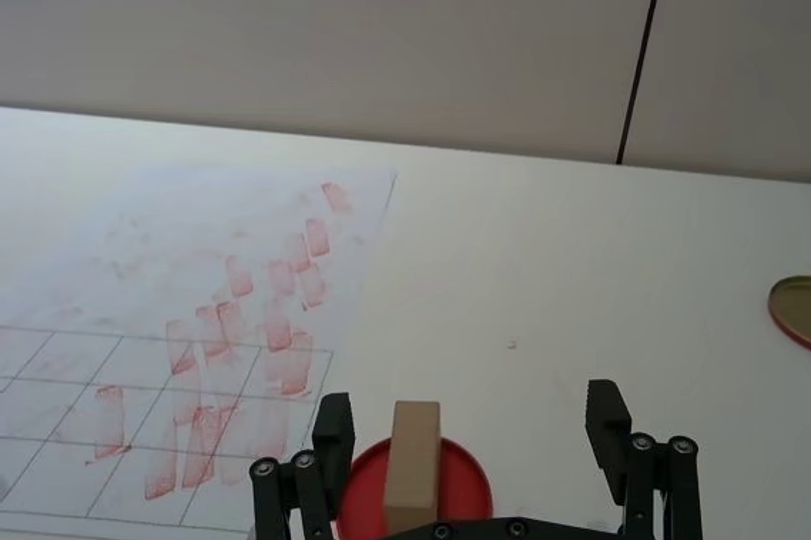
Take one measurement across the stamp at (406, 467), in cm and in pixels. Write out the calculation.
Real size ≈ 1.8 cm
Edges: (388, 466), (437, 469)
Size in pixels = √((437 − 388)² + (469 − 466)²) = 49 px
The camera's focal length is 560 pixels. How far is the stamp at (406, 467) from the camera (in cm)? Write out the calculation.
Distance = focal length × real size / size in pixels = 560 × 1.8 / 49 = 20.6 cm
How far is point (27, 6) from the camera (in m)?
0.46
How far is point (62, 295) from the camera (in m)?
0.33
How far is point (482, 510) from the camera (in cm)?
23.5
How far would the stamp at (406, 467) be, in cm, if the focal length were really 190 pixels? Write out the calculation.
Distance = focal length × real size / size in pixels = 190 × 1.8 / 49 = 7.0 cm
